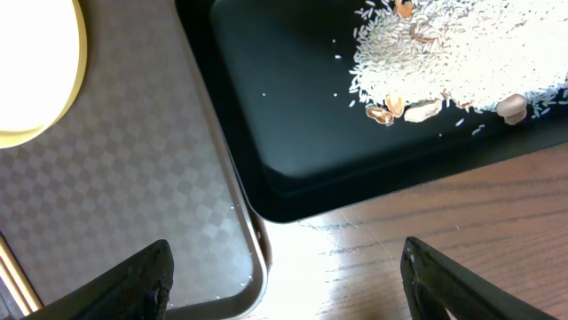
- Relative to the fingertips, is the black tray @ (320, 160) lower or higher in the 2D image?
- Higher.
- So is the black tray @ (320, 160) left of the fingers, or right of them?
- Right.
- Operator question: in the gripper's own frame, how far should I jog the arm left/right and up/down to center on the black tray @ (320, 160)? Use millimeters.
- Right by 31 millimetres; down by 28 millimetres.
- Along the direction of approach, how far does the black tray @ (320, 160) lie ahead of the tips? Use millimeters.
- 143 millimetres.
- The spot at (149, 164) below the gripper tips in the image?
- No.
